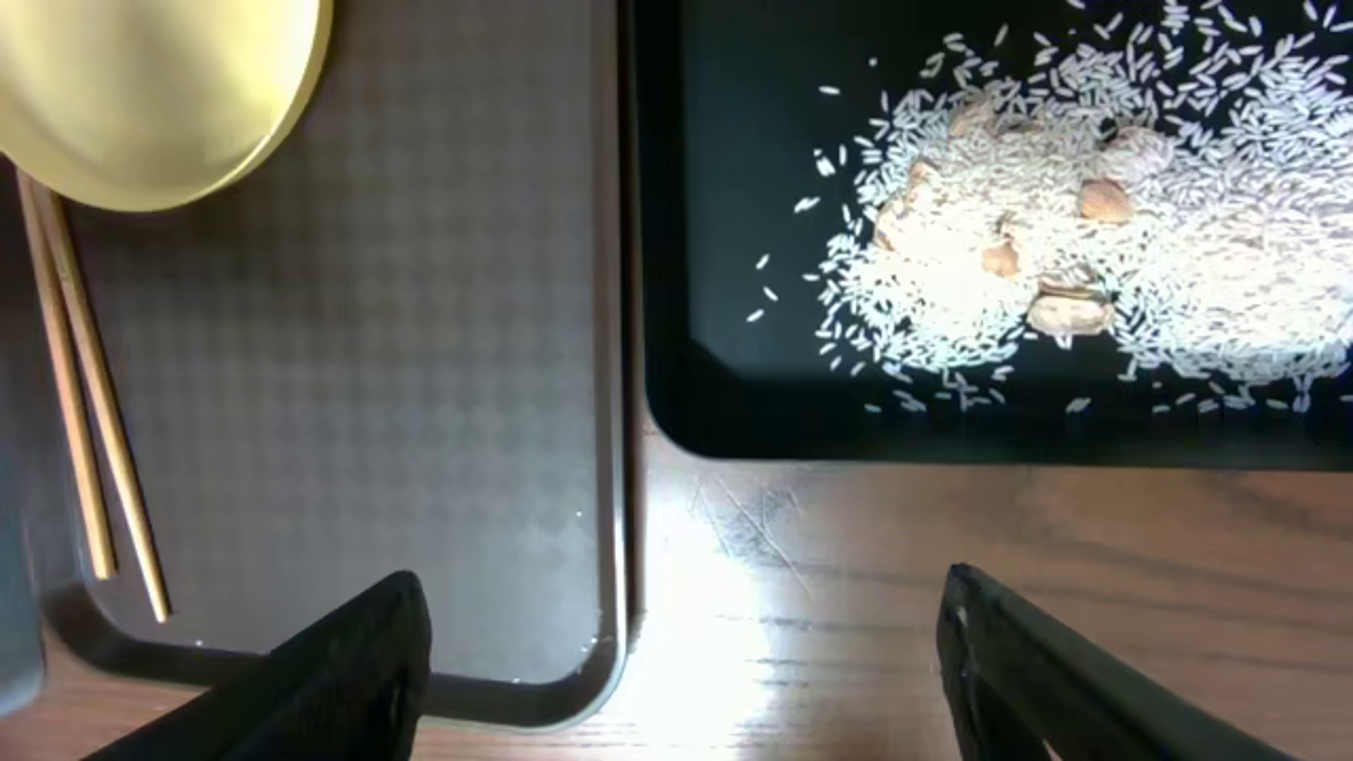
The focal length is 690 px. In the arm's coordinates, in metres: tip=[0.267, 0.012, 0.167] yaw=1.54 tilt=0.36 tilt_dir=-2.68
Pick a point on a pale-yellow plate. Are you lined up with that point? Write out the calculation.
Pale-yellow plate: at (157, 87)
Where the gripper would land: (750, 417)
Offset right in the image ≈ -0.256 m
Offset up in the image ≈ 0.135 m
Image right, in the arm's axes = (cos(yaw), sin(yaw)) = (cos(1.54), sin(1.54)) = (0.031, 1.000)
Image up, in the arm's axes = (-sin(yaw), cos(yaw)) = (-1.000, 0.031)
Move = offset right × image right + offset up × image up = -0.256 × (0.031, 1.000) + 0.135 × (-1.000, 0.031) = (-0.143, -0.252) m
New position = tip + move = (0.267, 0.012) + (-0.143, -0.252) = (0.124, -0.240) m
Distance to move = √((-0.143)² + (-0.252)²) = 0.290 m
Lined up (within 0.02 m)? 0.290 ≥ 0.02, so no
